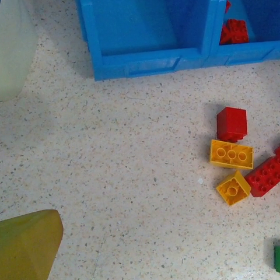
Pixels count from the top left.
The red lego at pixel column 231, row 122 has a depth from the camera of 31.4 centimeters.
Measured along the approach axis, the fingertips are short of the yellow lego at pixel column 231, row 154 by 20.8 centimeters.
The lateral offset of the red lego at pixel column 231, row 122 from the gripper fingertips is 8.0 centimeters to the right.
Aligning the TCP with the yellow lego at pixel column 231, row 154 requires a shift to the right.
